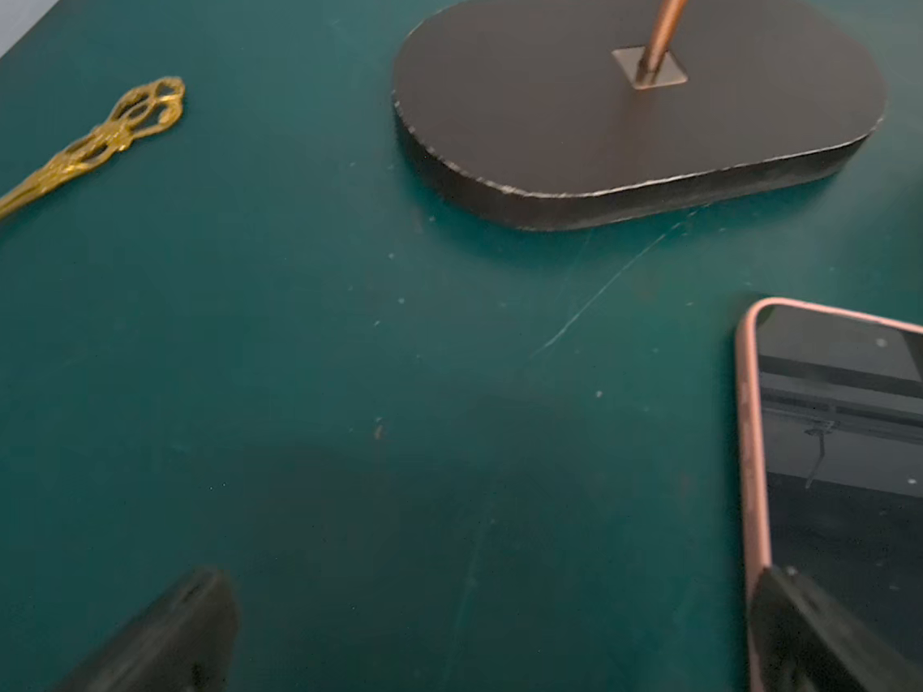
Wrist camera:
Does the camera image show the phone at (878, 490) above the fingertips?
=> Yes.
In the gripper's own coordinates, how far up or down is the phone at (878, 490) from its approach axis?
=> Down: 0.025 m.
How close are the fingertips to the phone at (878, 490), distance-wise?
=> Roughly 0.119 m.
